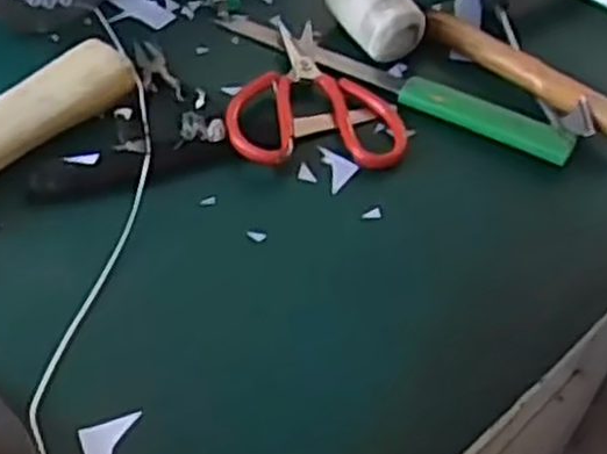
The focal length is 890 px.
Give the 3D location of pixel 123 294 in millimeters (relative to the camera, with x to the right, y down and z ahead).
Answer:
(-95, 36, 472)

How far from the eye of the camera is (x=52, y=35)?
0.622 meters

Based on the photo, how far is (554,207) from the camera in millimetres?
555

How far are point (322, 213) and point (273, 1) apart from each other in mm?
211

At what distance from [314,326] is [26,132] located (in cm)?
20.2

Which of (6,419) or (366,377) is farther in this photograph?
(366,377)

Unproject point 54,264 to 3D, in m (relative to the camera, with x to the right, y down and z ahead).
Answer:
(-0.135, 0.020, 0.481)

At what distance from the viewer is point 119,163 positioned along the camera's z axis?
1.702ft

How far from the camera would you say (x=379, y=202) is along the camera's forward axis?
1.749ft

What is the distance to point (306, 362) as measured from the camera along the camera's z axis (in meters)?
0.461

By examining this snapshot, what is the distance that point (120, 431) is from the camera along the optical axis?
0.417 metres

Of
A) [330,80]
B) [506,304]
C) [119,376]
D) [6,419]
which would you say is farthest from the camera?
[330,80]

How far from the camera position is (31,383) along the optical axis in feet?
1.407

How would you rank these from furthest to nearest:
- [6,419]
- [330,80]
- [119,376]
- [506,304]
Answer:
1. [330,80]
2. [506,304]
3. [119,376]
4. [6,419]

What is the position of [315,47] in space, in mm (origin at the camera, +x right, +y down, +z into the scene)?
(9, -128, 626)

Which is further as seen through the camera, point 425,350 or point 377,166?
point 377,166

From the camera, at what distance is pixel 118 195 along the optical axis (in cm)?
50.8

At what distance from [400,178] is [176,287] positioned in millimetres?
161

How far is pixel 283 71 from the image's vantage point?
60.0cm

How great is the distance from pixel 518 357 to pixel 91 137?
278 mm

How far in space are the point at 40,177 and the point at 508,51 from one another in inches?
12.81

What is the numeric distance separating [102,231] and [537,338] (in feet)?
0.804

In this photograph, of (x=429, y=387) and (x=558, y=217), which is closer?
(x=429, y=387)
